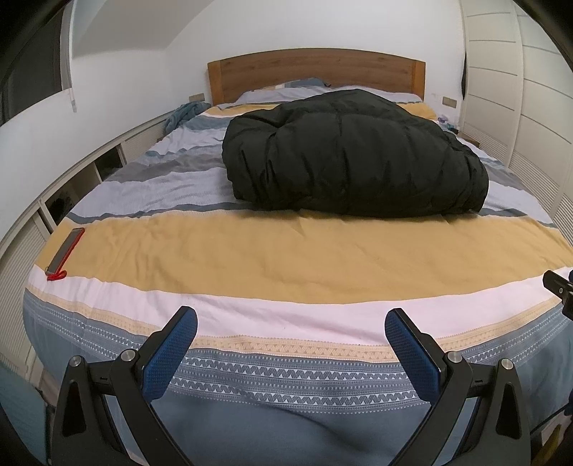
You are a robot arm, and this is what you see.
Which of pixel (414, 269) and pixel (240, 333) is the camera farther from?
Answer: Pixel (414, 269) is deeper.
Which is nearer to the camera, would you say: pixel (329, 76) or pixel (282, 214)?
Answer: Pretty sure it's pixel (282, 214).
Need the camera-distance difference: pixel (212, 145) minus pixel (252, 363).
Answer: By about 22.4 in.
